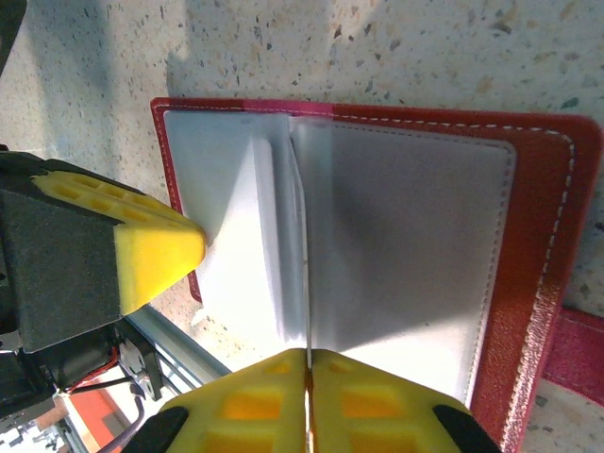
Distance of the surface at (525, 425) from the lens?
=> 9.5 centimeters
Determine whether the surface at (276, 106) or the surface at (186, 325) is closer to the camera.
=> the surface at (276, 106)
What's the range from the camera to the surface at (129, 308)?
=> 13.2 centimeters
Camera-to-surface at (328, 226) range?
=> 11.1 centimeters
